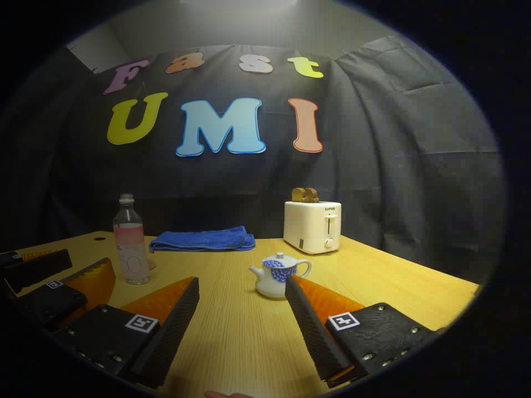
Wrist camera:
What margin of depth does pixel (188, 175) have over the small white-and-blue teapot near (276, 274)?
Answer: ~14.3 inches
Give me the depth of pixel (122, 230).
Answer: ~9.1 inches
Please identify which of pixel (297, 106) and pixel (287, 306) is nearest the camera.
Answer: pixel (287, 306)
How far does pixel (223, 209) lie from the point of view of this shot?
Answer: ~25.8 inches
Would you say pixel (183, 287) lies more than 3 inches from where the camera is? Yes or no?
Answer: yes
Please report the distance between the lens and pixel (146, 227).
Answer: ~23.6 inches
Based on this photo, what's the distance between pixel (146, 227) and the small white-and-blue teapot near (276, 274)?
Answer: ~24.1 inches
